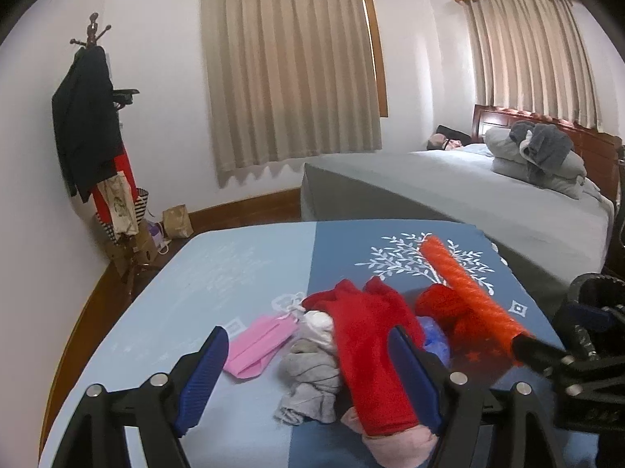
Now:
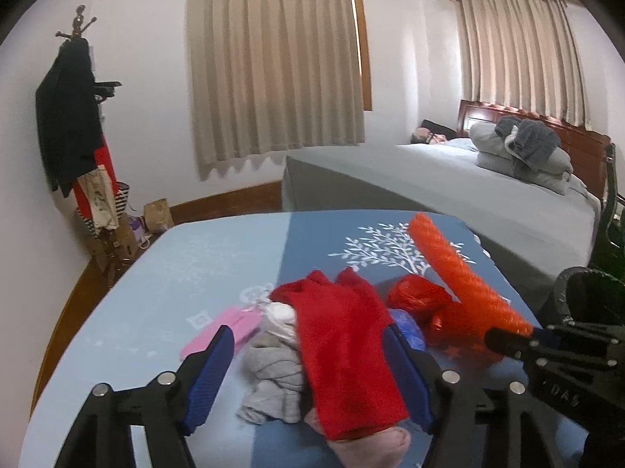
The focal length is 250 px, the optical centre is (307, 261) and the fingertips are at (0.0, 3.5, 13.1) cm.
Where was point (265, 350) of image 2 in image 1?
[304, 355]
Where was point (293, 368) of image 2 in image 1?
[331, 372]
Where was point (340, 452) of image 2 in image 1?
[374, 448]
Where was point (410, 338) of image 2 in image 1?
[435, 343]
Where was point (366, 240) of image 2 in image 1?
[390, 250]
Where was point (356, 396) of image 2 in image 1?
[388, 396]
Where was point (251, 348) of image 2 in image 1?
[290, 353]
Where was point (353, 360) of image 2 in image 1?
[385, 363]
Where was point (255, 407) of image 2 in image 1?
[295, 409]
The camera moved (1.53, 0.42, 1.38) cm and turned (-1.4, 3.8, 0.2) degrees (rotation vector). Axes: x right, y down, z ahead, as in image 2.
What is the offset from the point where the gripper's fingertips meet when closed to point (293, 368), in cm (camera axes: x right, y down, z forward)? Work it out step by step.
Same point in image 1: (331, 372)
Lens distortion: too large to triangulate
Estimated depth ≈ 15.6 cm
Right of the camera ≈ -1.0 cm
Down from the camera ≈ 7.1 cm
From the fingertips = (right, down, depth) − fingertips = (-1.0, 7.1, 15.6) − (0.0, 3.5, 13.1) = (-1.0, 3.6, 2.5) cm
Between the fingers? no
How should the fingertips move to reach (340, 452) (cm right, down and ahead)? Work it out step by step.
Same point in image 1: (374, 448)
Lens distortion: too large to triangulate
Estimated depth ≈ 11.3 cm
Right of the camera ≈ 1.9 cm
Down from the camera ≈ 11.1 cm
From the fingertips = (right, down, depth) − fingertips = (1.9, 11.1, 11.3) − (0.0, 3.5, 13.1) = (1.9, 7.6, -1.8) cm
Between the fingers? no
